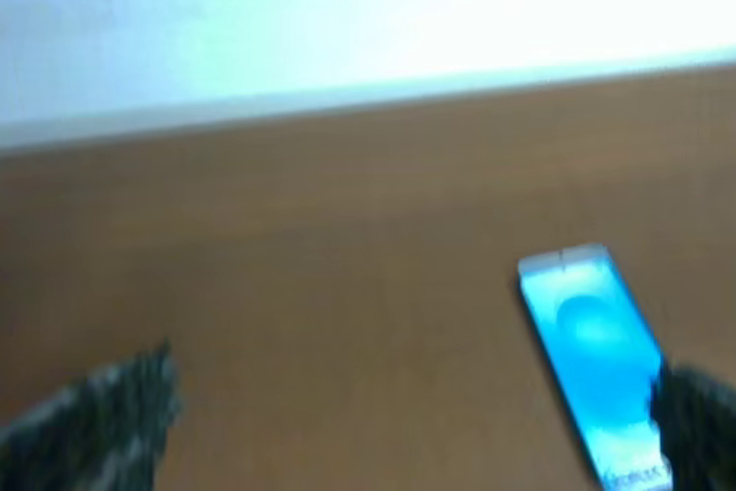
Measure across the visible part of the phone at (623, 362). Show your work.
Physical size ≈ 7.4 cm
Edge pixels: (561, 388), (659, 348)
Apparent size = √((659 - 561)² + (388 - 348)²) = 106 px
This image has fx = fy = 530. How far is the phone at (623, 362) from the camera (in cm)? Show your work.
Distance = focal length · physical size / apparent size = 530 · 7.4 / 106 = 37.0 cm
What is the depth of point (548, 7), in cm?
50.6
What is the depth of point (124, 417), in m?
0.09
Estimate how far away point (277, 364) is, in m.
0.36
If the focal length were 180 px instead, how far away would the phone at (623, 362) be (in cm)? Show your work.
Distance = focal length · physical size / apparent size = 180 · 7.4 / 106 = 12.6 cm
